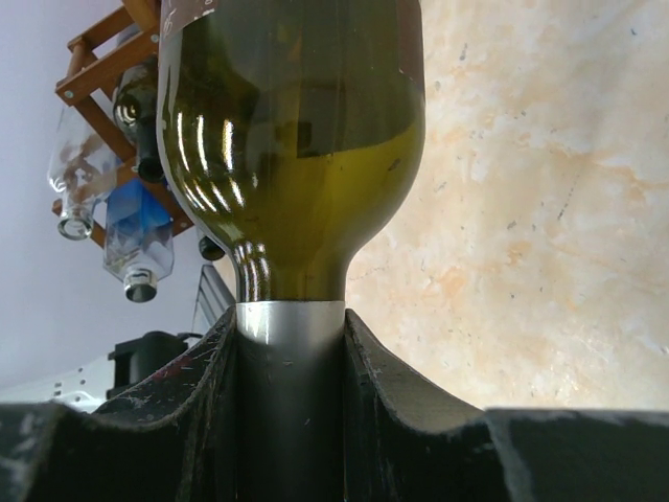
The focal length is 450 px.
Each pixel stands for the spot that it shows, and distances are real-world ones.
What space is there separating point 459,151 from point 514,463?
0.26 meters

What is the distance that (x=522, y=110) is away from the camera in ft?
0.79

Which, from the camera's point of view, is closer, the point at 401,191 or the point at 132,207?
the point at 401,191

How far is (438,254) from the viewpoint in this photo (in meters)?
0.29

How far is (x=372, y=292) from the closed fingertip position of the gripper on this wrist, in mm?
201

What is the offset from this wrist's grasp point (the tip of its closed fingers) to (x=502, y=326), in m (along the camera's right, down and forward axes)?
(0.099, 0.018, 0.090)

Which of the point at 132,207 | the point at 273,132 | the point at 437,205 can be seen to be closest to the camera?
the point at 273,132

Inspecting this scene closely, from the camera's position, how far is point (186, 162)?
103mm

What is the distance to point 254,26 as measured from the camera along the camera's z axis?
96mm

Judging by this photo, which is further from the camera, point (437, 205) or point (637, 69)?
point (437, 205)

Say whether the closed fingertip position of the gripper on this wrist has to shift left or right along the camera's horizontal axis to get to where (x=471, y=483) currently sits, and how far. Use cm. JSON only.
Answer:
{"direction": "right", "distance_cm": 2.4}

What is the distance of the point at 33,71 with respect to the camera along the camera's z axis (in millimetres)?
622

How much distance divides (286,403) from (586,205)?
0.557 ft

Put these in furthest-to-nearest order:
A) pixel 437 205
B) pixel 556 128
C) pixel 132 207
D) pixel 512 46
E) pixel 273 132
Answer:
1. pixel 132 207
2. pixel 437 205
3. pixel 512 46
4. pixel 556 128
5. pixel 273 132

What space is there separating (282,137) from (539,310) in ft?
0.57

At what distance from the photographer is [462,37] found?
0.28m

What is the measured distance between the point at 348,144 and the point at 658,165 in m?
0.15

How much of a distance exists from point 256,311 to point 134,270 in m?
0.42

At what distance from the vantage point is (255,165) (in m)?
0.10

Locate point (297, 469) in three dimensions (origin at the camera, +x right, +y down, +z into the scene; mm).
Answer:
(-8, 49, 101)

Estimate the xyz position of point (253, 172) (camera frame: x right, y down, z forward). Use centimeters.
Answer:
(-1.8, -1.7, 9.9)

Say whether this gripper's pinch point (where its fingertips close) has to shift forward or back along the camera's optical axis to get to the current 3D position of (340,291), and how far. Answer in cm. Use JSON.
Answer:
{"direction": "back", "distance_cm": 3.5}

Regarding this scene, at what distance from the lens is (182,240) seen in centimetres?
79.6

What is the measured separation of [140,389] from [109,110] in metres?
0.47

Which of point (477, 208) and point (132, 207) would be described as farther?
point (132, 207)

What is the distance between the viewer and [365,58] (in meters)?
0.10

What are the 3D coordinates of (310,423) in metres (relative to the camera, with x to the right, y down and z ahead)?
(-0.005, 0.039, 0.102)
